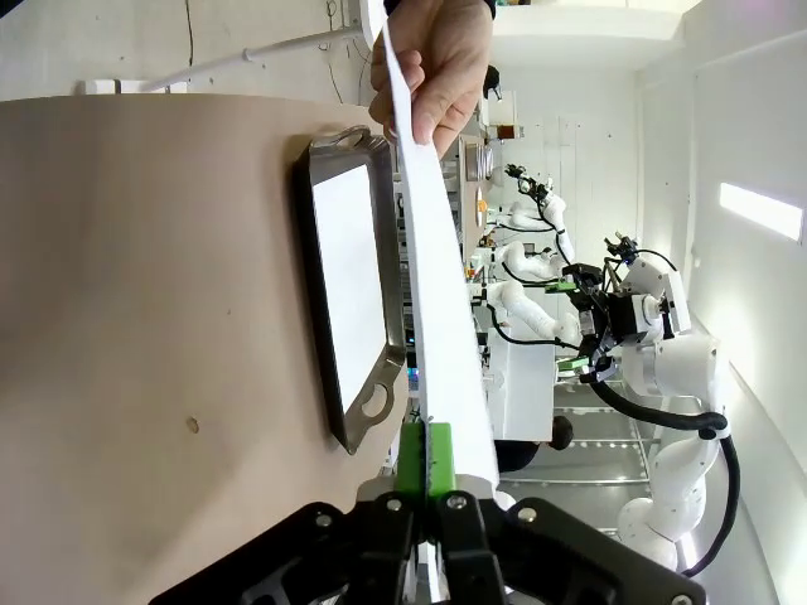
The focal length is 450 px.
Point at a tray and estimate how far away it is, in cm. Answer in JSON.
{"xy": [332, 156], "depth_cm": 52.0}
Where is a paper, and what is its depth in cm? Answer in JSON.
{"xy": [343, 202], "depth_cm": 58.2}
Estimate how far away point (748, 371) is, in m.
2.339
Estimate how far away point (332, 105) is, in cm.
54.6
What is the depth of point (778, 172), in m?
1.835
